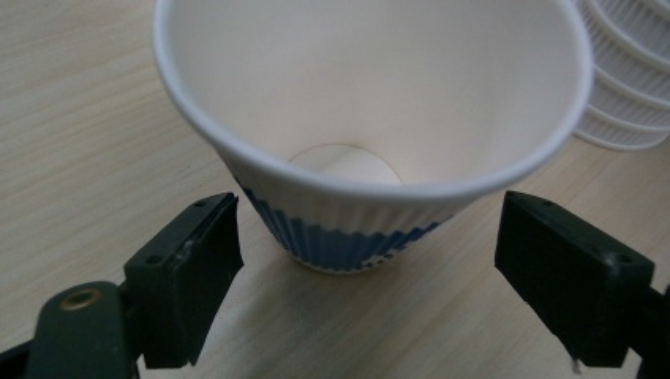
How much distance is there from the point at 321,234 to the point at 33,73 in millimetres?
179

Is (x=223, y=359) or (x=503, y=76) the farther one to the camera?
(x=223, y=359)

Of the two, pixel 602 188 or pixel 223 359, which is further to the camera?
pixel 602 188

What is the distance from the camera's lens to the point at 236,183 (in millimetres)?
146

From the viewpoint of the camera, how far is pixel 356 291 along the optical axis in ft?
0.429

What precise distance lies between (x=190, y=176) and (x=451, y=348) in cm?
12.4

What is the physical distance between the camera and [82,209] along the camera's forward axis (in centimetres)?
13.6

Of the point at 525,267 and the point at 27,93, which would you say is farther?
the point at 27,93

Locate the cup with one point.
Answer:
(372, 119)

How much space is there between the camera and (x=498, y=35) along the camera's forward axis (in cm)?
8.6

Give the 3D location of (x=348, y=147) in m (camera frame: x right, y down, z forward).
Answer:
(0.006, -0.019, 0.158)

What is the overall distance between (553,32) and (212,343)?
5.23 inches

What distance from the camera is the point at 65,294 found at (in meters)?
0.063

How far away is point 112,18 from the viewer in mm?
184

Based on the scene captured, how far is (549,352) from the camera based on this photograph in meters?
0.126

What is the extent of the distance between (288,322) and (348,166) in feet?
0.229

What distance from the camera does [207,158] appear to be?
0.151 m

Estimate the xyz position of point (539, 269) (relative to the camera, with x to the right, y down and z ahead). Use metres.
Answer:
(0.043, 0.017, 0.071)
